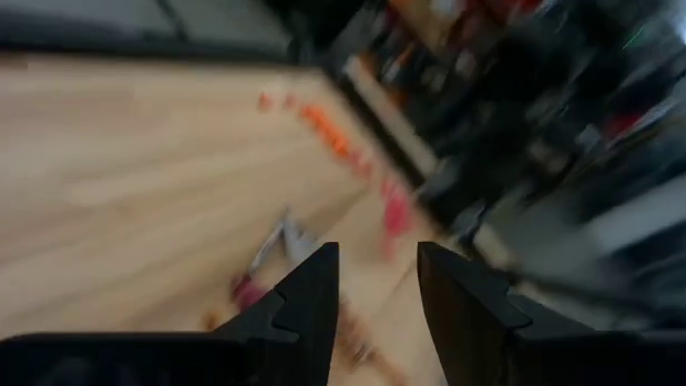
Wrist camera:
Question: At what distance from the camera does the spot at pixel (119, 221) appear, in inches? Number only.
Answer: 11.4

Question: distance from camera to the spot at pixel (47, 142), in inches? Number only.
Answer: 11.2

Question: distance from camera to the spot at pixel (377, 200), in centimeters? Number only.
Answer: 59.2

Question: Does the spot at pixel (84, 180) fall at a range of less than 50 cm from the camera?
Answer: yes

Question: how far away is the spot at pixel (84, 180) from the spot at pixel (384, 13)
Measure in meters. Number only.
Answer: 2.899

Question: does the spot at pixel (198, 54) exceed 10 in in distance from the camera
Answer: yes

